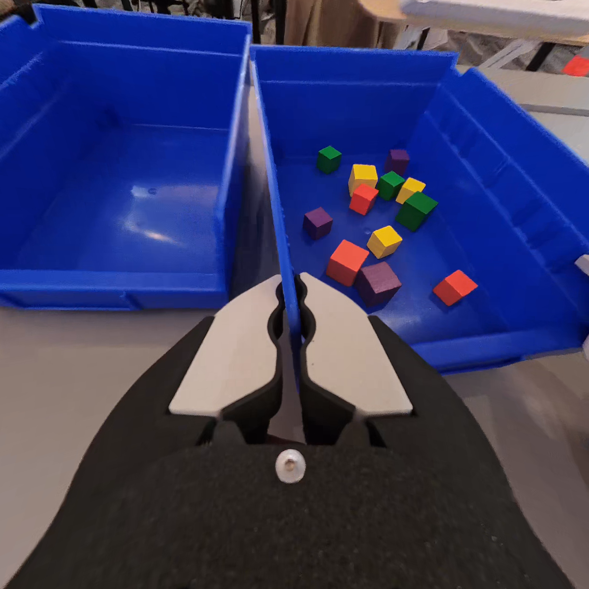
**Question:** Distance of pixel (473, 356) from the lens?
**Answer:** approx. 0.143 m

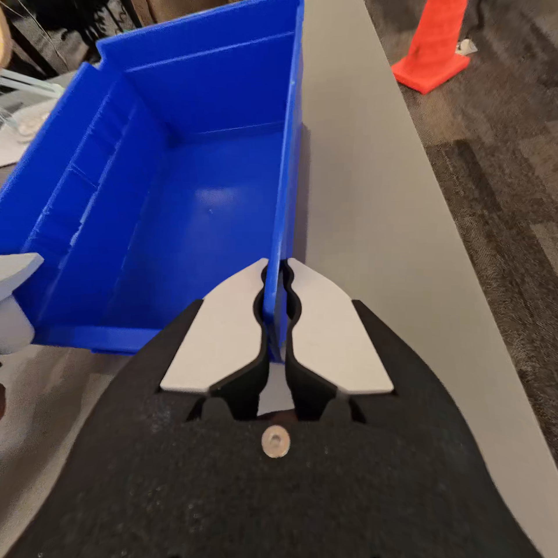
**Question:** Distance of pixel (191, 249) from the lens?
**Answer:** approx. 0.240 m

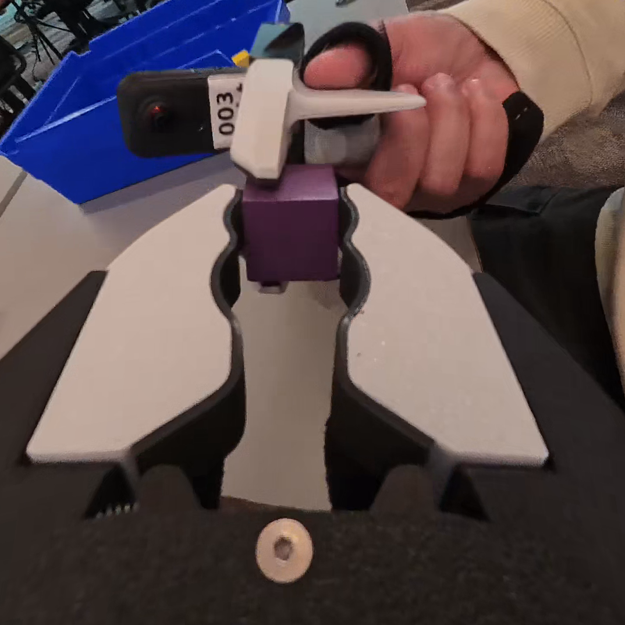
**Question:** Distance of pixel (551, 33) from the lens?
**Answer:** approx. 0.221 m

